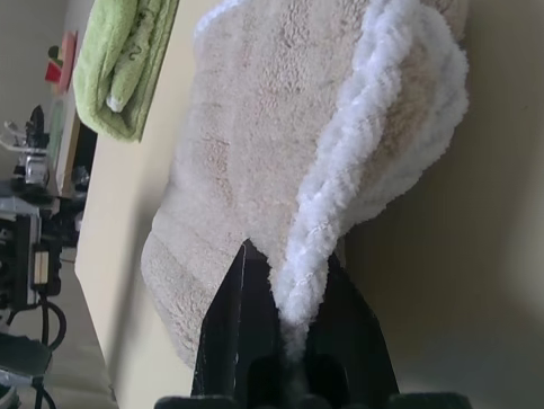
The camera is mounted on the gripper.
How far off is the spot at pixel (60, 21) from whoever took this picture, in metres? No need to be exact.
approximately 2.08m
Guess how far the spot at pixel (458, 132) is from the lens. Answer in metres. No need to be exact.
approximately 0.13m
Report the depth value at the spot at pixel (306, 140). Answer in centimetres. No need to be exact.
approximately 12cm
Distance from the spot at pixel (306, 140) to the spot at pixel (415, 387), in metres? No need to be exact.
approximately 0.08m
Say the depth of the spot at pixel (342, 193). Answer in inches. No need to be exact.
approximately 4in
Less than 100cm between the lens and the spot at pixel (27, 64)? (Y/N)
N
